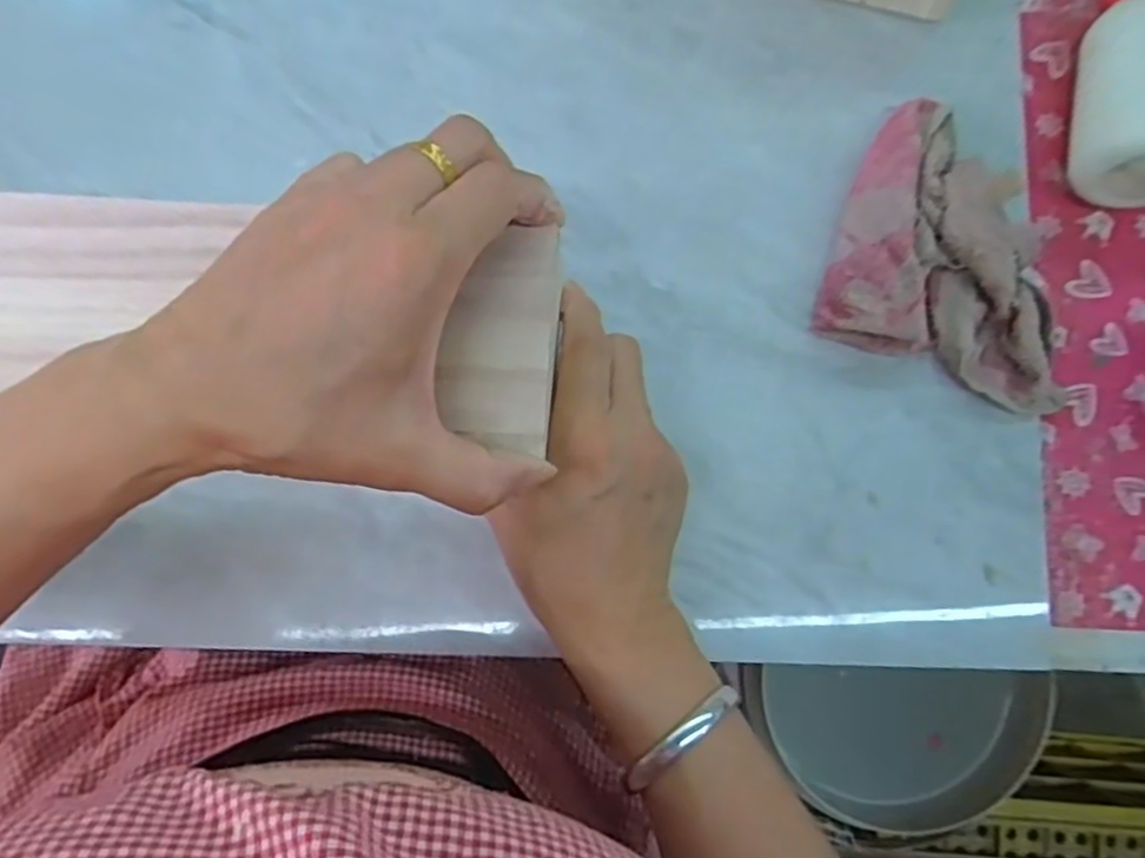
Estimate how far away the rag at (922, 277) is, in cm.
39.7
